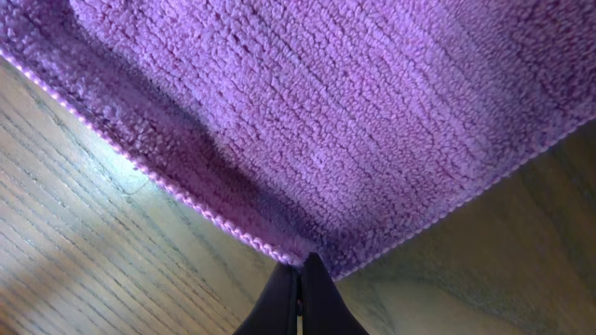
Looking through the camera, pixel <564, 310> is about 0.103 m away.
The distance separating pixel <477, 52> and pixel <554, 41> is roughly 0.019 m.
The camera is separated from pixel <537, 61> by 0.080 m.
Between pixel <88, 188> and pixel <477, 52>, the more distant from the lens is pixel <88, 188>.
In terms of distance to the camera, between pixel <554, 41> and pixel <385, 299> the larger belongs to pixel <385, 299>.
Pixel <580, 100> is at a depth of 0.081 m.
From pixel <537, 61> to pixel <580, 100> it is 0.016 m.
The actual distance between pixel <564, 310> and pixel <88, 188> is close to 0.172 m.
